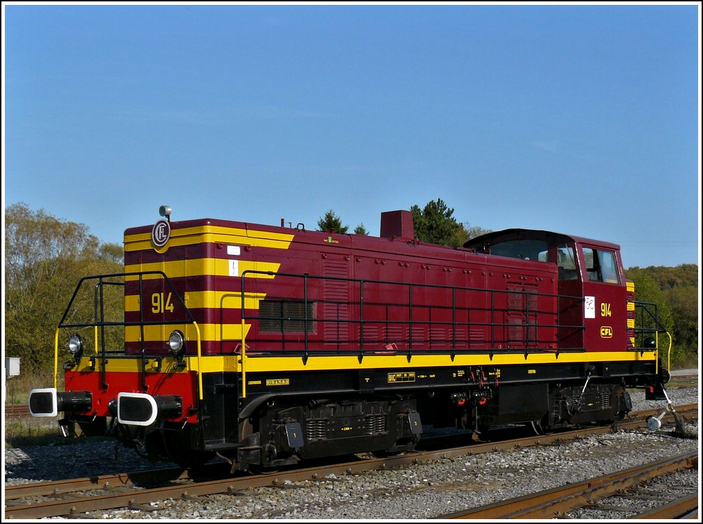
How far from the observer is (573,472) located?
9242 millimetres

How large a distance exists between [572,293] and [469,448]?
13.1 ft

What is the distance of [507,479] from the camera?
8.72 metres

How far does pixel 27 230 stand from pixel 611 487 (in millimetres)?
32241

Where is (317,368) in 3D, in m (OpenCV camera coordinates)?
(-0.40, 1.24, 8.65)

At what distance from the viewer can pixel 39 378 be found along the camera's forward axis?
24.9 m

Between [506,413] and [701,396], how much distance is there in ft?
9.34

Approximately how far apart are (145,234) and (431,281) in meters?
4.36

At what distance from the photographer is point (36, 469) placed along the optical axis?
9695mm

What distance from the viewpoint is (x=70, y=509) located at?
7070 millimetres

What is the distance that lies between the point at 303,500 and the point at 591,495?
289cm

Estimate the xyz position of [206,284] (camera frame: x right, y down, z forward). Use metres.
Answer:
(-1.66, 0.25, 8.42)

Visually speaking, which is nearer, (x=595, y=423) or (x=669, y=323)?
(x=595, y=423)

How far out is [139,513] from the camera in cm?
700

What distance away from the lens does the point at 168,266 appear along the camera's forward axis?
894 cm

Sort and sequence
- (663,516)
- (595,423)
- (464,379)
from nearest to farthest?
(663,516)
(464,379)
(595,423)

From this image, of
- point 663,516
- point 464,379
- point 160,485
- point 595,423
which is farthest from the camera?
point 595,423

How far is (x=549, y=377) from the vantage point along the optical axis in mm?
12203

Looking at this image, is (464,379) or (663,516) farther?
(464,379)

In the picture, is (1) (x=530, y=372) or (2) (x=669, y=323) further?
(2) (x=669, y=323)

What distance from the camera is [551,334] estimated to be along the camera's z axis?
518 inches

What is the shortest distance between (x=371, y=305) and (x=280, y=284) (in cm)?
161

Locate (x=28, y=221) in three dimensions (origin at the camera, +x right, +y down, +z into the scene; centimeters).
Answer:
(-1514, -192, 3462)
